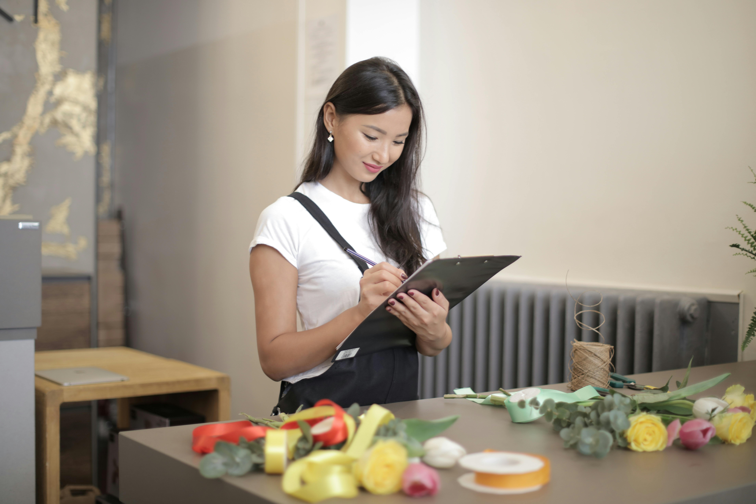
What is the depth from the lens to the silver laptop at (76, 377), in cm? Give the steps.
Edge pixels: (35, 372), (128, 379)
Physical span parallel to the image plane: about 28.8 cm
Span in pixels = sqrt((128 - 35)^2 + (379 - 372)^2) = 93 px
Focal length: about 650 px
Depth = focal length * physical span / span in pixels = 650 * 28.8 / 93 = 201.3 cm
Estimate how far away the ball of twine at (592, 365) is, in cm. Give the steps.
Edge pixels: (574, 339), (574, 390)
Physical span parallel to the image plane: about 9.7 cm
Span in pixels = 390 - 339 = 51 px
Depth = focal length * physical span / span in pixels = 650 * 9.7 / 51 = 123.6 cm
